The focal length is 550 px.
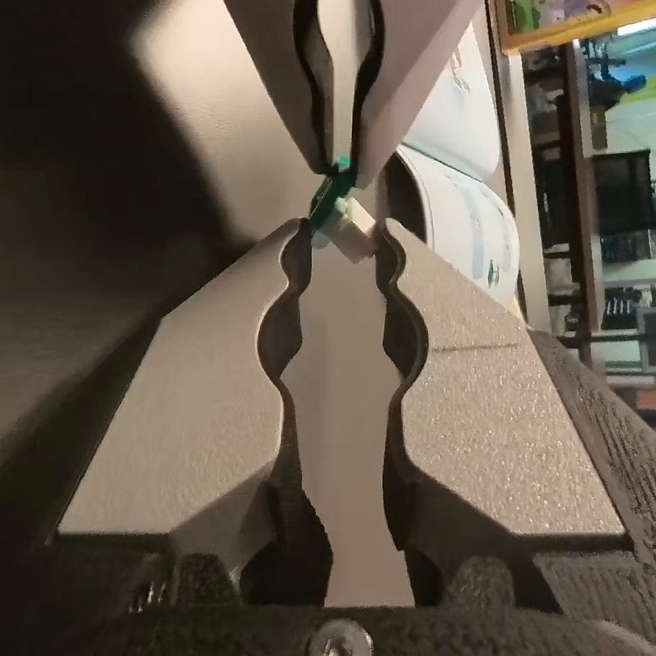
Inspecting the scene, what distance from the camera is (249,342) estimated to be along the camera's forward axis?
9.4cm

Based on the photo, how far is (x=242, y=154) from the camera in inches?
5.39

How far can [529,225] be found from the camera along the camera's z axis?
526mm

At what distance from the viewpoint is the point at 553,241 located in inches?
113.85

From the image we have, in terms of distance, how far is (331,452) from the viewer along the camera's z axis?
17.2 centimetres

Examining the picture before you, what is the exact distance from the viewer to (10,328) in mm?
87

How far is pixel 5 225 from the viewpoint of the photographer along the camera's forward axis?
8.6 centimetres

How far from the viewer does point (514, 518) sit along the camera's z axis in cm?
6.8

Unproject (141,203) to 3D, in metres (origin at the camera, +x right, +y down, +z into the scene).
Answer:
(-0.037, -0.026, 0.109)

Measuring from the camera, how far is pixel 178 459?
76mm
